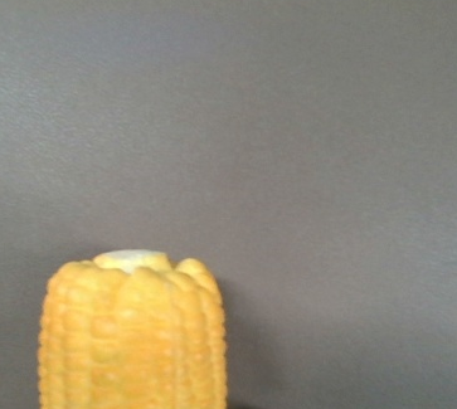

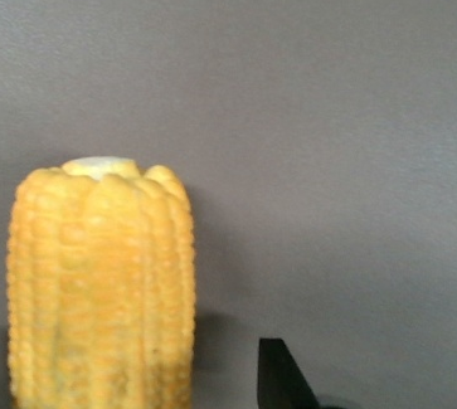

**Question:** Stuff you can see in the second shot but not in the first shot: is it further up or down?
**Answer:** down

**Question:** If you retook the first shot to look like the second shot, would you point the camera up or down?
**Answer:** down

